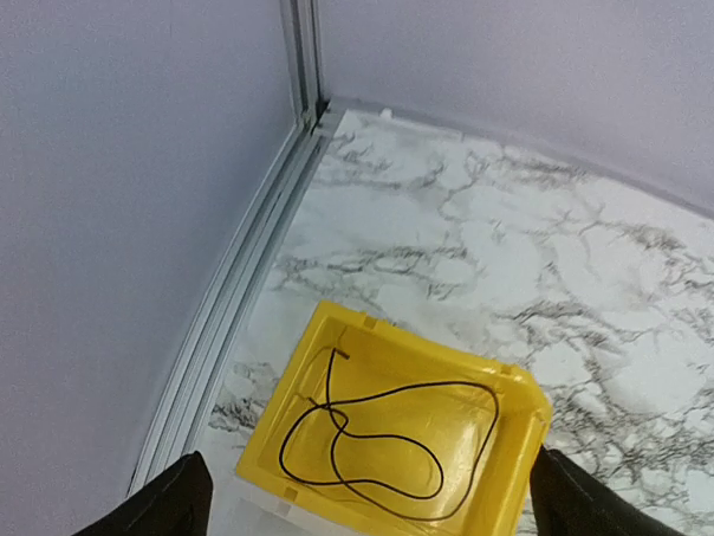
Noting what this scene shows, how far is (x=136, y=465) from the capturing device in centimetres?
30.0

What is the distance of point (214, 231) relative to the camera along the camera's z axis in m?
0.372

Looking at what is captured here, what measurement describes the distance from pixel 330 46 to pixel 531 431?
0.433m

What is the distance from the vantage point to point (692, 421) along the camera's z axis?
26.5 centimetres

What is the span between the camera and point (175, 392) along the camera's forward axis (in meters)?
0.326

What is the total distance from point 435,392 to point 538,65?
33.7cm

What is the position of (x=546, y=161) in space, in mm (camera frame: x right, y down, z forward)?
(217, -123, 413)

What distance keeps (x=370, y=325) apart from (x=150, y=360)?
20.4cm

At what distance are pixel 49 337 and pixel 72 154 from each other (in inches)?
4.37

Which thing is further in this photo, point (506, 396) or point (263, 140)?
point (263, 140)

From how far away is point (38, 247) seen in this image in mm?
175

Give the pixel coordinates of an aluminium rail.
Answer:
[235, 289]

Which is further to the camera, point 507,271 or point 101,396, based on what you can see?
point 507,271

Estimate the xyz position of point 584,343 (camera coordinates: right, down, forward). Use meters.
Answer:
(0.201, 0.067, 0.310)

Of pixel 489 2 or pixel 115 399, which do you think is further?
pixel 489 2

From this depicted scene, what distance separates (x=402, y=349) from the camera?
0.240 m

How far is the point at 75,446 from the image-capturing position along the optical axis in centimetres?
22.2

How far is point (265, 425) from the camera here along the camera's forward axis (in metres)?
0.211
